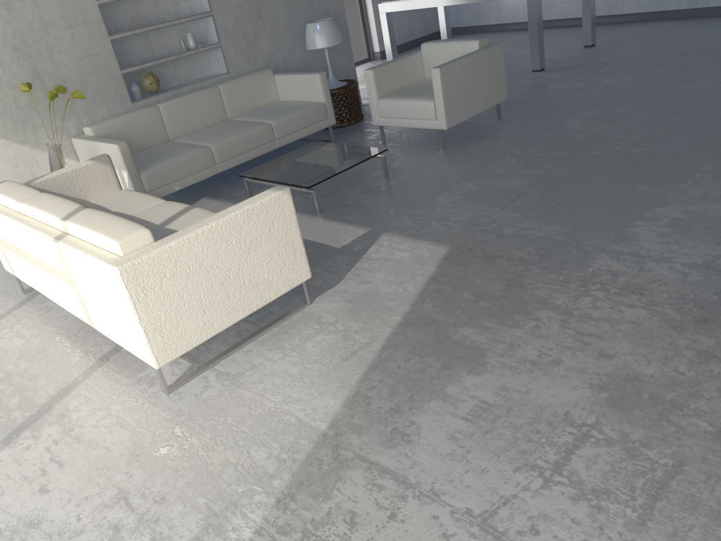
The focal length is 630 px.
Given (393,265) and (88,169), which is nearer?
(393,265)

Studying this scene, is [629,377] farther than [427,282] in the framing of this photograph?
No

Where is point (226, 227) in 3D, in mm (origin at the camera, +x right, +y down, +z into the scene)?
(-523, -168, 2460)

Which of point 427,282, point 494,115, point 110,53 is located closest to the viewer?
point 427,282

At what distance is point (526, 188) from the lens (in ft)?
12.1

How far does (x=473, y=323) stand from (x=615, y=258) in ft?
2.51

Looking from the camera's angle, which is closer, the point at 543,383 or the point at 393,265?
the point at 543,383

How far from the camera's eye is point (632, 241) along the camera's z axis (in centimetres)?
289

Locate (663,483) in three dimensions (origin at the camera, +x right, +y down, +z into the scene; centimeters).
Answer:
(81, 57, 168)

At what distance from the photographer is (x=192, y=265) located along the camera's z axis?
239cm

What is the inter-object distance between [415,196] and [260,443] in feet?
7.15

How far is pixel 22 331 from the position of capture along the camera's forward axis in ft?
10.7

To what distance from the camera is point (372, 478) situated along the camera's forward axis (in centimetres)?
190

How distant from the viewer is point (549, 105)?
204 inches

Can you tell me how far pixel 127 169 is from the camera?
417cm

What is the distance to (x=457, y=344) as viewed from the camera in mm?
2430

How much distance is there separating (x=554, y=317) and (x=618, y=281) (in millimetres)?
370

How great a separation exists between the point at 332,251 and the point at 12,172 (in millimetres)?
2598

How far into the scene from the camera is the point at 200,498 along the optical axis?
1.96 metres

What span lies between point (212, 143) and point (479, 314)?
2.80 meters

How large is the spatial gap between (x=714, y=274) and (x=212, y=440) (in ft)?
6.73

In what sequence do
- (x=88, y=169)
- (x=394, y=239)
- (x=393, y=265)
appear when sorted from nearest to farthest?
(x=393, y=265) < (x=394, y=239) < (x=88, y=169)

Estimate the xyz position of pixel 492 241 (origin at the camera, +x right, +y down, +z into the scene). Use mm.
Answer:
(665, -148, 3163)
